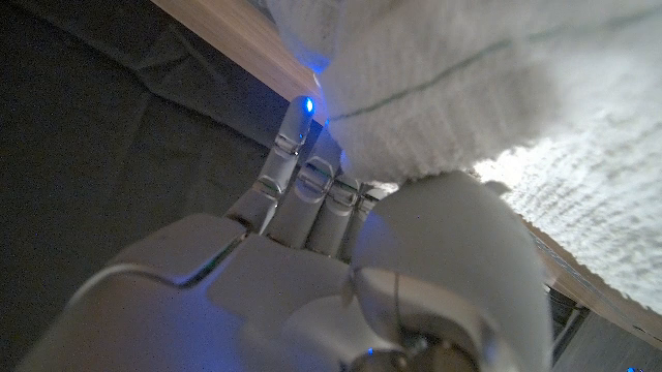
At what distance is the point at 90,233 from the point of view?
0.357 m

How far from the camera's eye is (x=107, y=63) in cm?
33.1

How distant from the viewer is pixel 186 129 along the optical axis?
365 millimetres

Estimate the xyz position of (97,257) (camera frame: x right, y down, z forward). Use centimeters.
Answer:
(-37.7, 9.3, 36.5)

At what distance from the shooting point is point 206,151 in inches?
14.77

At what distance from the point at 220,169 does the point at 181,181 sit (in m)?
0.062

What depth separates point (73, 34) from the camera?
0.319 m

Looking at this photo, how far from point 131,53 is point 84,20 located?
62 millimetres

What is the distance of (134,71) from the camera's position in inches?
13.39

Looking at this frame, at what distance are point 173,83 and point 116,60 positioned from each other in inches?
2.96

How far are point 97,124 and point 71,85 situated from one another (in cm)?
5.5

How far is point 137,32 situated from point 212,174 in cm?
21.0

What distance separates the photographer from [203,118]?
1.205ft

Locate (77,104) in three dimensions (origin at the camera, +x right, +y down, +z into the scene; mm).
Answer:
(-371, -119, 330)

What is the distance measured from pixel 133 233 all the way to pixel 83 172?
0.348 feet

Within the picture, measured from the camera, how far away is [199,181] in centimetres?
37.9

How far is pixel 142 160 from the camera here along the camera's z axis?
1.172 ft

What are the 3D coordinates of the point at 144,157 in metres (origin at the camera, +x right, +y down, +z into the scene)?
(-0.297, -0.053, 0.357)
